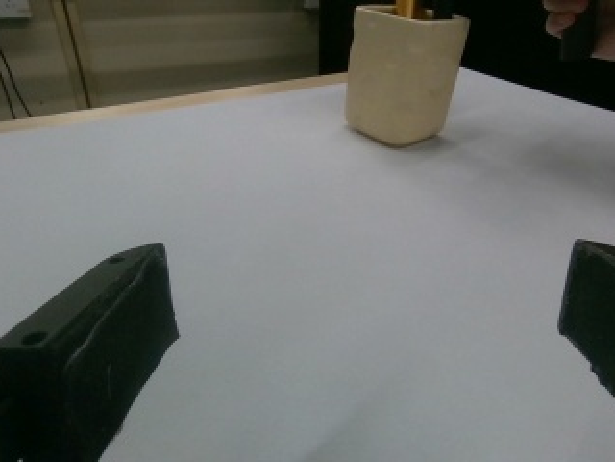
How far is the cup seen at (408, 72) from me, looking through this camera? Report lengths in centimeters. Around 34.2 cm.
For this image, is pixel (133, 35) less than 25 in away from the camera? no
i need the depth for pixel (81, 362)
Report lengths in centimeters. Pixel (81, 362) sits about 6.3 cm away.
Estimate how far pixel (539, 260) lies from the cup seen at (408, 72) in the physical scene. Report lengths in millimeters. Just about 184 mm.
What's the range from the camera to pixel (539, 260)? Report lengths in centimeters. It's roughly 25.6 cm from the lens.
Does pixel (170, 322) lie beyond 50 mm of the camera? yes
